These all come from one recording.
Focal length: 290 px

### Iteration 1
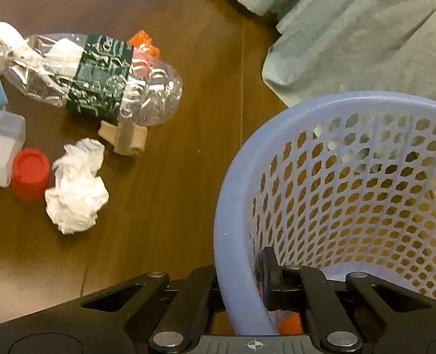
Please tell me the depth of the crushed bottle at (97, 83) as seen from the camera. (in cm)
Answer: It's about 29.2 centimetres away.
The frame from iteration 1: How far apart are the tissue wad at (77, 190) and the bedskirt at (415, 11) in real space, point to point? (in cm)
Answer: It comes to 60.7 centimetres.

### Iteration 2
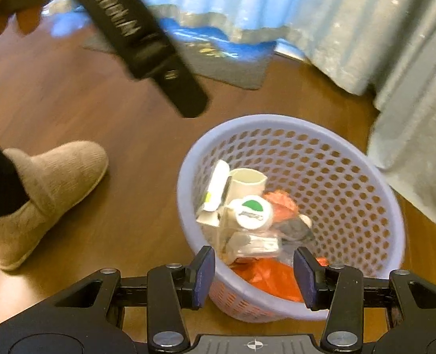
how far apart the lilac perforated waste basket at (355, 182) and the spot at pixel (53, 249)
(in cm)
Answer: ~48.5 centimetres
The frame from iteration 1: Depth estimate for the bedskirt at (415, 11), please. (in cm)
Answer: Maybe 41.3 centimetres.
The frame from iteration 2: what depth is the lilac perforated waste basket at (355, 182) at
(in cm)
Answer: Looks like 36.7 centimetres.
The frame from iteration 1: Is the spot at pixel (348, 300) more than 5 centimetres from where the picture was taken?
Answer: Yes
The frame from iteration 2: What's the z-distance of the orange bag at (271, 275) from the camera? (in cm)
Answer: 33.3 centimetres or so.
